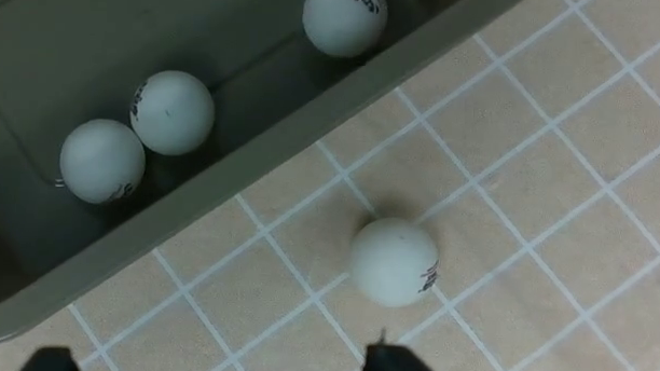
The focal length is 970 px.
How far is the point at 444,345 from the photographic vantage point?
45.9 centimetres

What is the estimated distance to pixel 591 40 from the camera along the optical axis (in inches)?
19.72

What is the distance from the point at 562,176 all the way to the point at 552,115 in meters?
0.030

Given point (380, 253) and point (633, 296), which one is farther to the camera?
point (633, 296)

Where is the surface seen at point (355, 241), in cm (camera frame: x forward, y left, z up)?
(44.3, -1.1, -2.5)

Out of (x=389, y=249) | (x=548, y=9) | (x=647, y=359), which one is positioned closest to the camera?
(x=389, y=249)

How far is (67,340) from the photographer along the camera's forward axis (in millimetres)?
441

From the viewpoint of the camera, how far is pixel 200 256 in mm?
456

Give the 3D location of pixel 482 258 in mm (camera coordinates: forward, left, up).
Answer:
(471, -70, -34)

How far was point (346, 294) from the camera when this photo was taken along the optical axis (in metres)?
0.460

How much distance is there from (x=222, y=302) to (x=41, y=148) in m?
0.115

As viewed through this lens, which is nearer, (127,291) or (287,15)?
(127,291)

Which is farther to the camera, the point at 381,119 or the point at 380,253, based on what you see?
the point at 381,119

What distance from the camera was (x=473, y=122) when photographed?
1.592ft

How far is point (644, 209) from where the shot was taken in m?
0.484

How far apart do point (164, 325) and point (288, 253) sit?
0.220ft

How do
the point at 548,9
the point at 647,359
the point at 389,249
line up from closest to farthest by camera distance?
the point at 389,249 < the point at 647,359 < the point at 548,9

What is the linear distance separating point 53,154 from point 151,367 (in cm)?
11.2

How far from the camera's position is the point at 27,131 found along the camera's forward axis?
1.505ft

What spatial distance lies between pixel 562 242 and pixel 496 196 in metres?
0.036

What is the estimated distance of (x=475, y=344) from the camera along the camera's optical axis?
0.461 meters

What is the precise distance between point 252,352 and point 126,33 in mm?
168

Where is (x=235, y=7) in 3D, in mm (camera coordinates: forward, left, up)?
(484, 47, 89)
